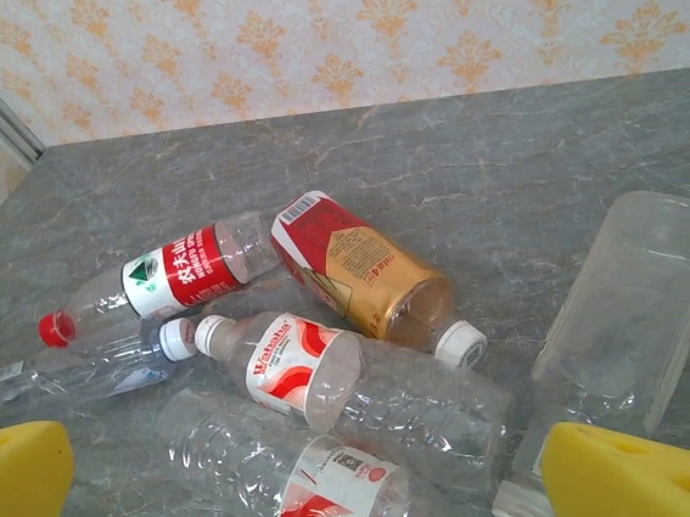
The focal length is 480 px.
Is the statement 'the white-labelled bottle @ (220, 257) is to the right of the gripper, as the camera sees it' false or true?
False.
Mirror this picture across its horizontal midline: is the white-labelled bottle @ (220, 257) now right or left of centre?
Left.
